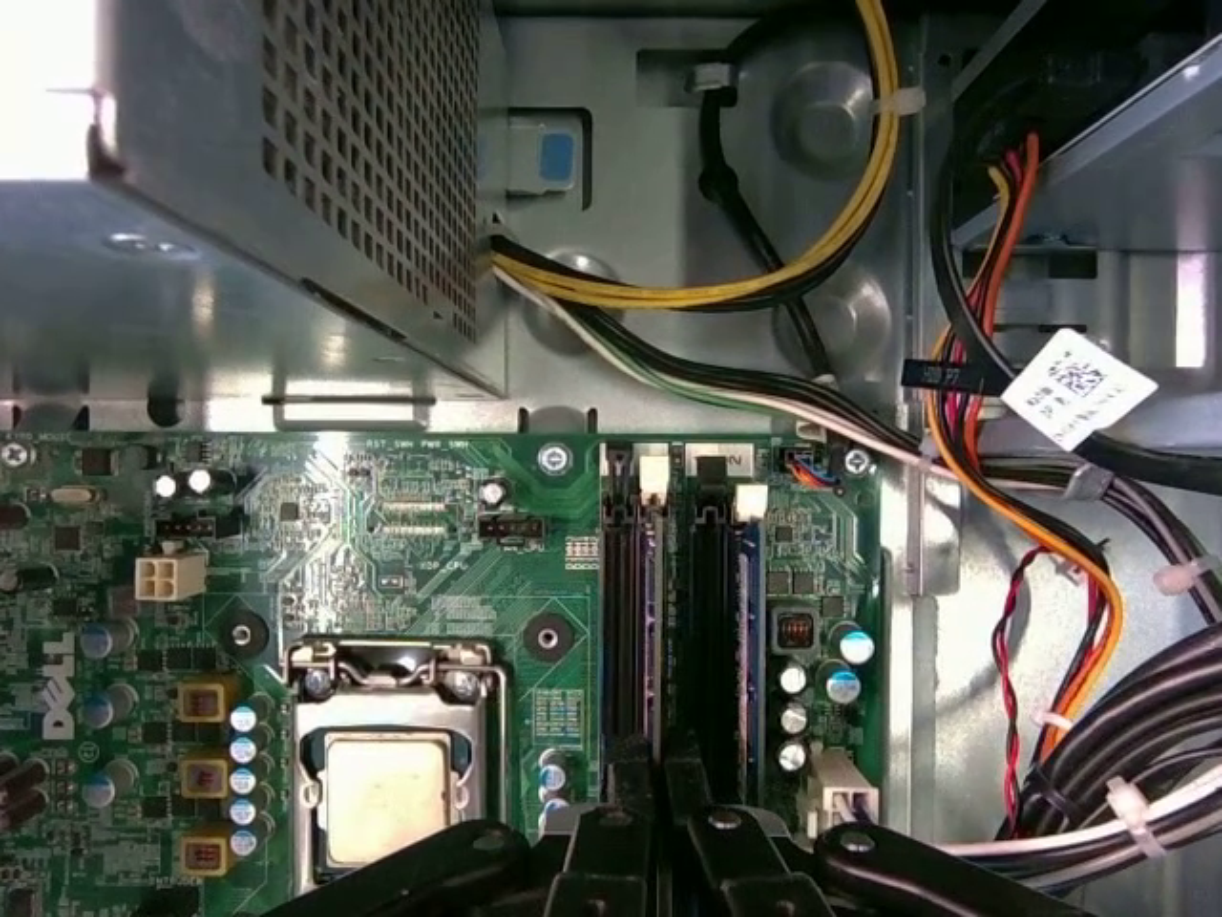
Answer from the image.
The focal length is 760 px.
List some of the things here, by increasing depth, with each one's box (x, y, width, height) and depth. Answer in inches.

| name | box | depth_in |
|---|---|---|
| white cable tie | [1106, 776, 61, 84] | 4.7 |
| black cable bundle | [974, 793, 248, 101] | 4.7 |
| black cable bundle | [1018, 625, 204, 212] | 4.8 |
| white cable tie | [873, 86, 53, 31] | 5.5 |
| white cable tie | [1153, 554, 69, 42] | 5.5 |
| yellow and black cable | [495, 0, 404, 309] | 6.1 |
| silver computer processor | [284, 638, 224, 256] | 7.0 |
| green motherboard | [0, 434, 882, 483] | 7.2 |

